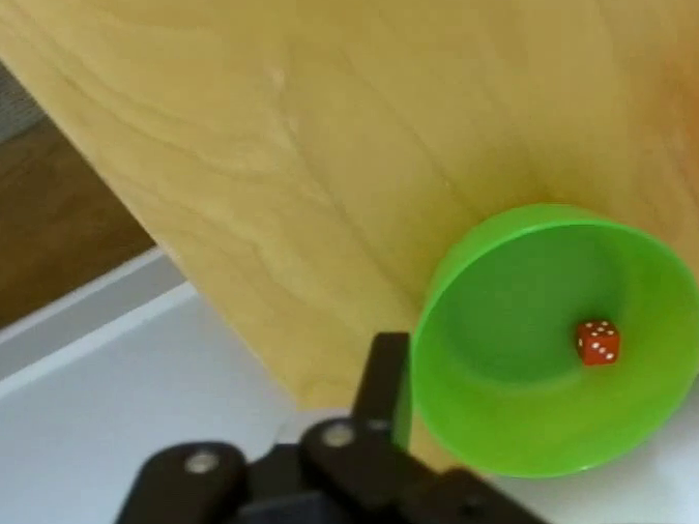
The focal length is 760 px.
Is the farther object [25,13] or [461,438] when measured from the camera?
[461,438]

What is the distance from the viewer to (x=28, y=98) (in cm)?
107.7

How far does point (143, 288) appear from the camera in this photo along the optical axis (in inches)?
43.70

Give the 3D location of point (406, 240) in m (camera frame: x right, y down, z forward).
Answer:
(0.024, -0.009, 0.315)

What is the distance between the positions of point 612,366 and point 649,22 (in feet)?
0.486

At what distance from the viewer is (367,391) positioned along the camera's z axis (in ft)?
0.435

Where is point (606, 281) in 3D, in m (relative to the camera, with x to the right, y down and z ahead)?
(0.114, 0.008, 0.325)

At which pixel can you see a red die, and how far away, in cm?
(599, 342), 32.5 cm

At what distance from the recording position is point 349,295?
0.327 metres

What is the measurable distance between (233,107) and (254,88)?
1.0 centimetres

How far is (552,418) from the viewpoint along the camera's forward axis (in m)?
0.335

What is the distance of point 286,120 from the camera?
291mm

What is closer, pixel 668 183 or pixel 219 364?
pixel 668 183

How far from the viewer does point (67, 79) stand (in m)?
0.283

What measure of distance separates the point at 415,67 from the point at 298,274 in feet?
0.319

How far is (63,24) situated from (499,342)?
20.8 centimetres

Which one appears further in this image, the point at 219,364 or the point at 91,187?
the point at 91,187

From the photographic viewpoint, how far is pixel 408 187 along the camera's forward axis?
0.305m
